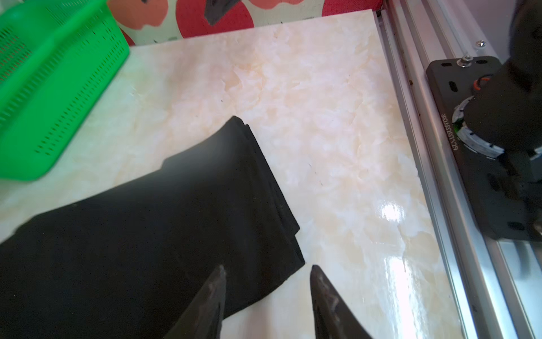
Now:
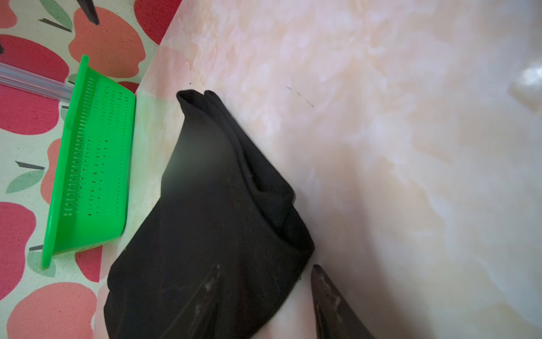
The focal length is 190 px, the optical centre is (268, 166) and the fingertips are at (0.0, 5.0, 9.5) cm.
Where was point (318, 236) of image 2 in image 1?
[306, 257]
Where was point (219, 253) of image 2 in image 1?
[225, 248]
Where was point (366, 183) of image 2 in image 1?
[339, 238]
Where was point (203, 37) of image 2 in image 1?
[248, 79]
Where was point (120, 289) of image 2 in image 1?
[42, 246]
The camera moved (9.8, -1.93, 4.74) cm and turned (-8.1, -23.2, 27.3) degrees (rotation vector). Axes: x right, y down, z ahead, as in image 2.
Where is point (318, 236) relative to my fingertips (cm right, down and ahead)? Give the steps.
Match in image 1: (306, 257)
Lens distortion: small
Without the rotation = (306, 257) rotated by (8.1, 23.2, -27.3) degrees = (432, 191)
Disparity in x = 432 - 318 = 114 px
Pixels from centre = 432 - 268 = 164 px
Depth = (focal length * move right - pixels from centre * move ahead) / disparity = (190 * 9.8 - 164 * 4.74) / 114 = (1862 - 777.36) / 114 = 1084.64 / 114 = 9.5 cm
Right of the camera ≈ 2.5 cm
Down from the camera ≈ 3.3 cm
Offset = (right, down, depth) - fingertips = (2.5, 3.3, 9.5) - (0.0, 5.0, 9.5) = (2.5, -1.7, 0.0) cm
Between the fingers? maybe
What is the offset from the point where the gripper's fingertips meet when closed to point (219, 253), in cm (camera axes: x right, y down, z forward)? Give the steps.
Match in image 1: (225, 248)
Lens distortion: small
Without the rotation = (225, 248) rotated by (8.1, 23.2, -27.3) degrees = (336, 212)
Disparity in x = 336 - 219 = 117 px
Pixels from centre = 336 - 268 = 68 px
Depth = (focal length * move right - pixels from centre * move ahead) / disparity = (190 * 9.8 - 68 * 4.74) / 117 = (1862 - 322.32) / 117 = 1539.68 / 117 = 13.2 cm
Right of the camera ≈ -3.4 cm
Down from the camera ≈ 5.7 cm
Offset = (right, down, depth) - fingertips = (-3.4, 5.7, 13.2) - (0.0, 5.0, 9.5) = (-3.4, 0.7, 3.7) cm
Between the fingers? no
